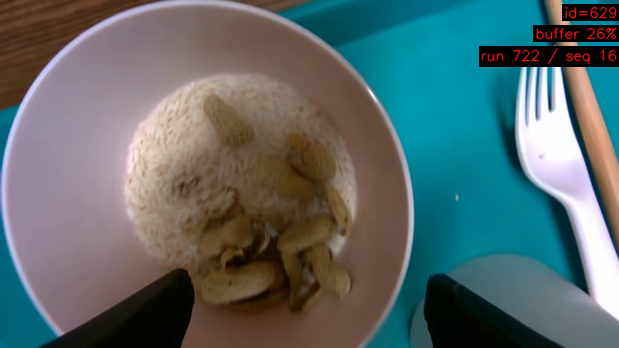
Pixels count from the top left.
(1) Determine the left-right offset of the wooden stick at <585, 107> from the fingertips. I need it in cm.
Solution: right by 10.6
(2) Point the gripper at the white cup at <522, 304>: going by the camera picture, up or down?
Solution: down
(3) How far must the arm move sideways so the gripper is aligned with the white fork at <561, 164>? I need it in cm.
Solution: right by 10.0
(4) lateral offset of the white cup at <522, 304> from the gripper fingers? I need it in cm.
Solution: right by 8.4
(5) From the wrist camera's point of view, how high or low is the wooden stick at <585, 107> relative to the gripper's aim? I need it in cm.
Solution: up by 4.3
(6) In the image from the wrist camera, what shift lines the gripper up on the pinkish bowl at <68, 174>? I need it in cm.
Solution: left by 7.7 and up by 2.9
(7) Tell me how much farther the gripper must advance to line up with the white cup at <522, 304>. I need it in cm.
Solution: 1.6
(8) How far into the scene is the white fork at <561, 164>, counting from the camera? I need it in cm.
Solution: 12.3
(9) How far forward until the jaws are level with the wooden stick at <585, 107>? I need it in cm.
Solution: 4.7
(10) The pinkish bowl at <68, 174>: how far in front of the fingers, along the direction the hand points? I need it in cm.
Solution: 1.9
